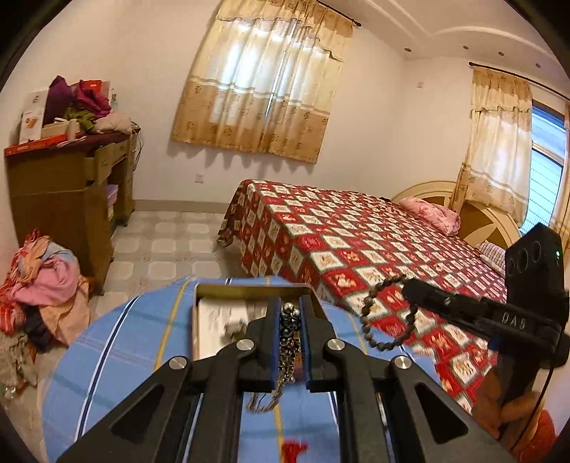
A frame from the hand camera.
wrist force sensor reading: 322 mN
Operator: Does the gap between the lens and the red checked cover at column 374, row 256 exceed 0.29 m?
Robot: Yes
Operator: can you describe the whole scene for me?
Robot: a black gripper reaches in over a surface with a blue and white patterned cloth, where an open divided box sits near a string of dark beads. behind it is a bed with a red and white cover, and cream curtains hang on the pale walls. on the left there's a brown wooden desk with things piled on top and a heap of clothes beside it.
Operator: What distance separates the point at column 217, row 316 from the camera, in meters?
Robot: 0.322 m
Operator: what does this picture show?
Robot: it shows a bedroom seen from a robot's gripper, with an open box and a strand of dark beads in front of a bed with a red and white patterned cover.
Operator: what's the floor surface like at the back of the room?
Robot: pale square tiles
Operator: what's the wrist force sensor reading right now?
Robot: 322 mN
